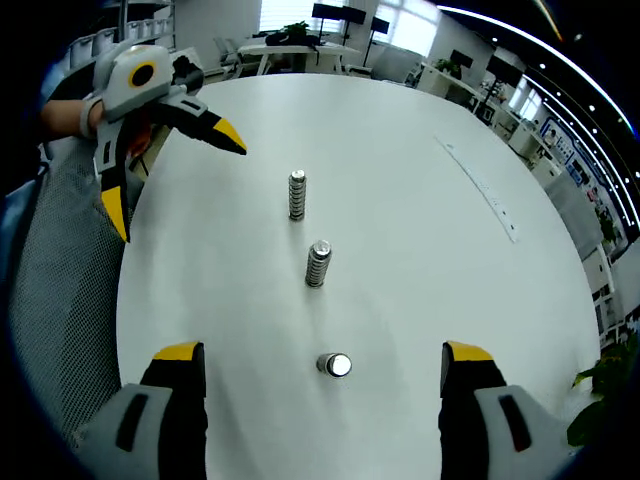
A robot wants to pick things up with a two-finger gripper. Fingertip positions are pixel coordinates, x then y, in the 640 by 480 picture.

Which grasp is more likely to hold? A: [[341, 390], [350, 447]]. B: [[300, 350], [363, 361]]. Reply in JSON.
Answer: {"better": "B", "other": "misses"}

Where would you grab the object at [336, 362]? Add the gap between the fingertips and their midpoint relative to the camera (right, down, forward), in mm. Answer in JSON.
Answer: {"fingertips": [[325, 388], [335, 340]], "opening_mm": 35, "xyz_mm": [5, 80, 128]}

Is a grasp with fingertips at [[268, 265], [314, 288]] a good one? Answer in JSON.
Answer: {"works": false, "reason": "slips"}

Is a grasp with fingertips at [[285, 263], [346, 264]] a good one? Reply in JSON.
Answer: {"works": true}

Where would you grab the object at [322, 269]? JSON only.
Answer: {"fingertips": [[293, 262], [339, 272]]}

